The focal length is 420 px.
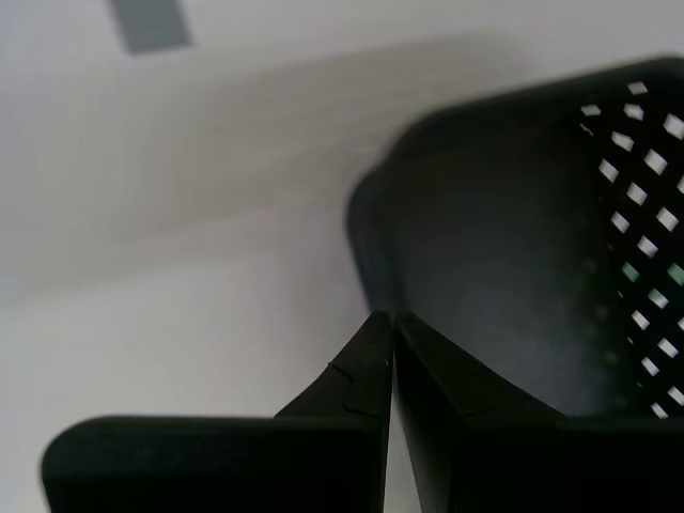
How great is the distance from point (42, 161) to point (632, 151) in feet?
0.74

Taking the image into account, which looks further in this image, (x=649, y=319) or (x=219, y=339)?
(x=649, y=319)

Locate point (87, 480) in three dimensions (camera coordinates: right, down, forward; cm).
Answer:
(-2.2, 1.9, 3.5)

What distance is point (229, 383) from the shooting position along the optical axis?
0.16 meters

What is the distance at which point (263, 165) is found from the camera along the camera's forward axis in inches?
6.32

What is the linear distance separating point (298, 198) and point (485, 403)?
0.12m

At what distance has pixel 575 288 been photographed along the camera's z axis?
200mm

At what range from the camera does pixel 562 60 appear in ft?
0.62

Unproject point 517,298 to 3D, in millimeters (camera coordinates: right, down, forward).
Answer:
(77, 18, 194)

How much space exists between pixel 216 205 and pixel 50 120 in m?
0.06

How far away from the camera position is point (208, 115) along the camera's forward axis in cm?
15.4

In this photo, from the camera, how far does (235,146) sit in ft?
0.52

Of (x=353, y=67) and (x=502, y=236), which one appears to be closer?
(x=353, y=67)

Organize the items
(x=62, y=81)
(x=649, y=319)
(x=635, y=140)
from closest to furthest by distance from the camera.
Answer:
(x=62, y=81) → (x=635, y=140) → (x=649, y=319)

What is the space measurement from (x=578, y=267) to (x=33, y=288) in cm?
22.6

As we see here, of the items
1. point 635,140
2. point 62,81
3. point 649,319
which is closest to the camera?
point 62,81

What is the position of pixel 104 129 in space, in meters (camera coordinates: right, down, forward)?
(-0.087, -0.046, 0.146)

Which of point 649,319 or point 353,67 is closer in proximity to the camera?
point 353,67

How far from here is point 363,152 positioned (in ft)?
0.56

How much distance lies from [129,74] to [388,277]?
0.403 ft

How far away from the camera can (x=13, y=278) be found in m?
0.14

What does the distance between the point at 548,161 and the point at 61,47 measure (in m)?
0.20

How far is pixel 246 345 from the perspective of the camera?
6.47 inches
